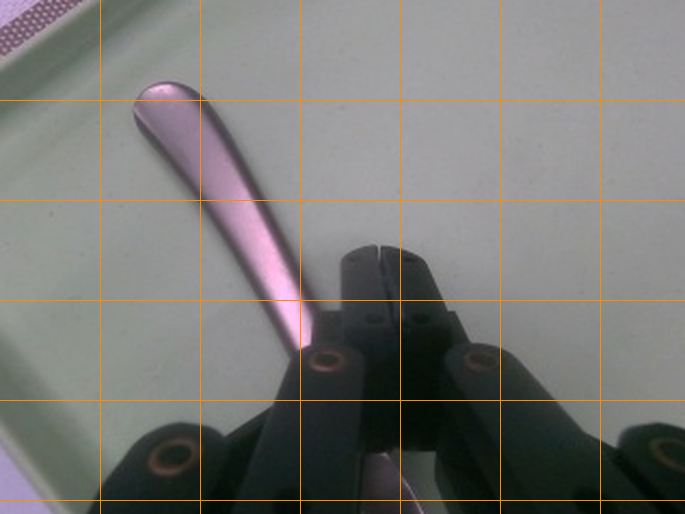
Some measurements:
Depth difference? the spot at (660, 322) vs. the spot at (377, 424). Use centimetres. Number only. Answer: 4.3
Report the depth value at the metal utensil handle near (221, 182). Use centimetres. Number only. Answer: 12.0
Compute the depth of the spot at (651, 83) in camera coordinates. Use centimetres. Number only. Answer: 13.7
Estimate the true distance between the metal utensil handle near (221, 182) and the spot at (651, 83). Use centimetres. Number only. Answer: 12.6
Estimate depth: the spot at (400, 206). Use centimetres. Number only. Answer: 12.3
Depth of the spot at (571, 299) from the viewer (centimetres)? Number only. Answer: 11.9
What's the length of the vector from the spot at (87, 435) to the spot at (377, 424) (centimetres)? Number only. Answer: 7.1
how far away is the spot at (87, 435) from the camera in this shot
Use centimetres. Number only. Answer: 10.4
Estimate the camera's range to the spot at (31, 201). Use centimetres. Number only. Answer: 11.7
